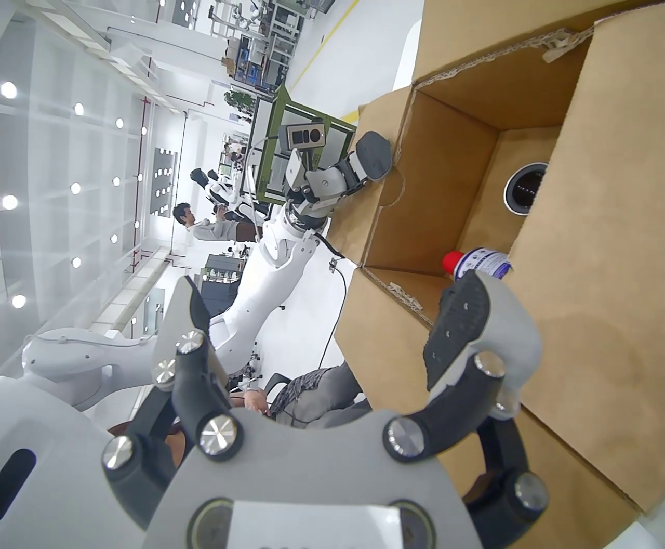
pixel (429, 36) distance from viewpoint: 24.1 centimetres
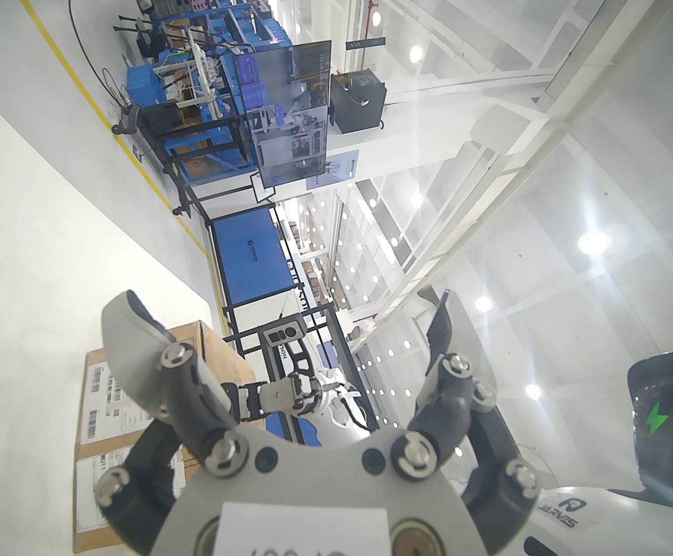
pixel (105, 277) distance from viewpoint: 42.1 centimetres
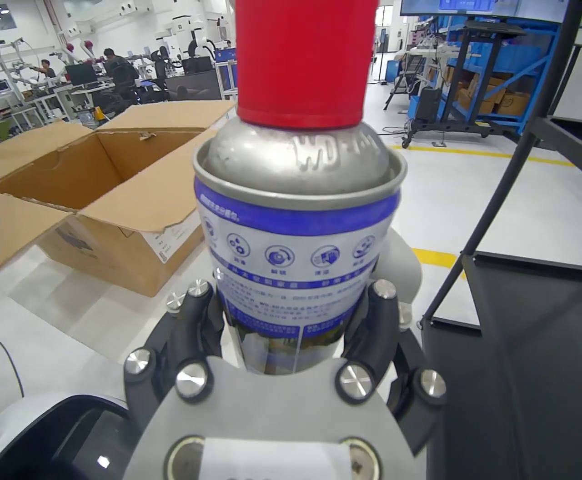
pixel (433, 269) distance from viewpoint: 106.0 centimetres
